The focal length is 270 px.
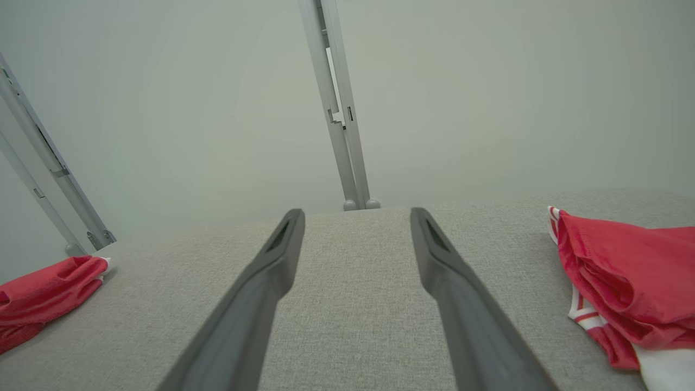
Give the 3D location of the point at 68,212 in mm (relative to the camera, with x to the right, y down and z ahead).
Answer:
(-1033, 63, 952)

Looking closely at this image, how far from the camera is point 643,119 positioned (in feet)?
1.858

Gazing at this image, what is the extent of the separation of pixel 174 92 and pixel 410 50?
64.8 centimetres

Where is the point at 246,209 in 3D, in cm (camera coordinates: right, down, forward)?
(-33.0, 4.8, 88.2)

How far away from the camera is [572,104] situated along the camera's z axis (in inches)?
22.88

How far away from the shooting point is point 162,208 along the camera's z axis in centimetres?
94.2

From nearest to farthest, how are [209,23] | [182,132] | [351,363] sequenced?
[351,363]
[209,23]
[182,132]

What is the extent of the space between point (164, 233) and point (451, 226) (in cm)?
56.0

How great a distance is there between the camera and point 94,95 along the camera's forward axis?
787mm

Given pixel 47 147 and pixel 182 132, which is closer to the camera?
pixel 182 132

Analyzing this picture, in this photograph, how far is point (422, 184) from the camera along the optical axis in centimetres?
73.0

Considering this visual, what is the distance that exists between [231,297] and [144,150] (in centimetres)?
100.7

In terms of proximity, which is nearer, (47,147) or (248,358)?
(248,358)

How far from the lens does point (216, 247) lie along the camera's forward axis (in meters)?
0.437

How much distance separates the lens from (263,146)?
773 millimetres

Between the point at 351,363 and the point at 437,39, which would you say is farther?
the point at 437,39

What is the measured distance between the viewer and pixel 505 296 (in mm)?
244

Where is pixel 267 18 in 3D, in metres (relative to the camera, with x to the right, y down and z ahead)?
(-0.187, -0.420, 0.624)

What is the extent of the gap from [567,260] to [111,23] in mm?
1083

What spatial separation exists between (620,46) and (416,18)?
0.423 metres

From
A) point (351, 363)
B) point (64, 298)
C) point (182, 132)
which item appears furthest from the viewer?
point (182, 132)

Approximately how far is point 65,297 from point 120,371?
7.35 inches

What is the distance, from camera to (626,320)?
17.6 cm
